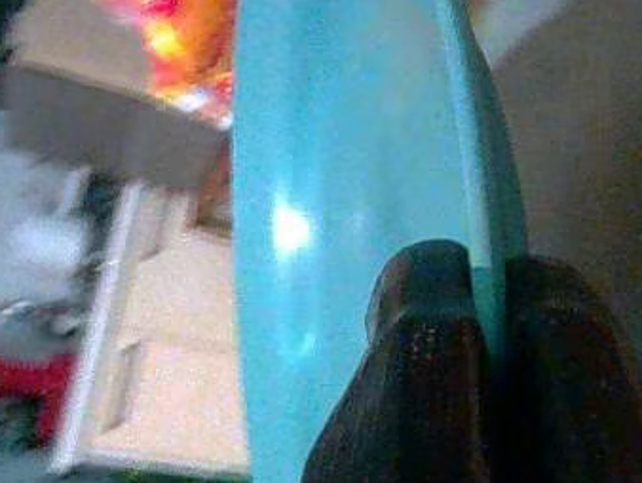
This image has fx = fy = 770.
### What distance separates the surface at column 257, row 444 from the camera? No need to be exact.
25 centimeters

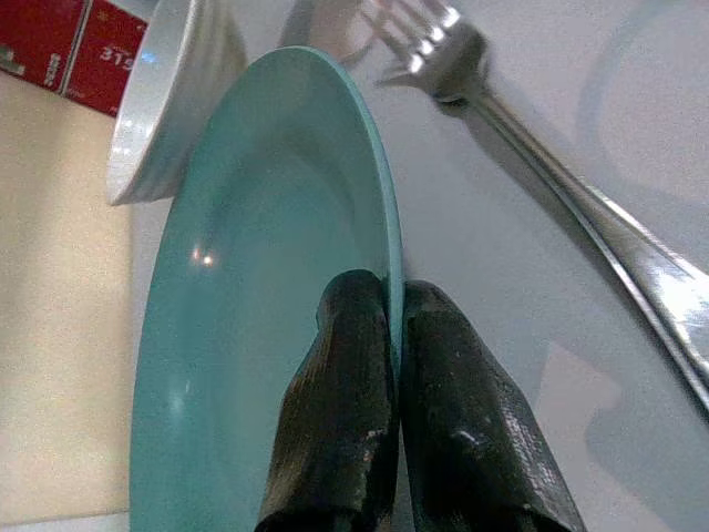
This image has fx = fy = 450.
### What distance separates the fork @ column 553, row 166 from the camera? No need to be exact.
12 centimeters

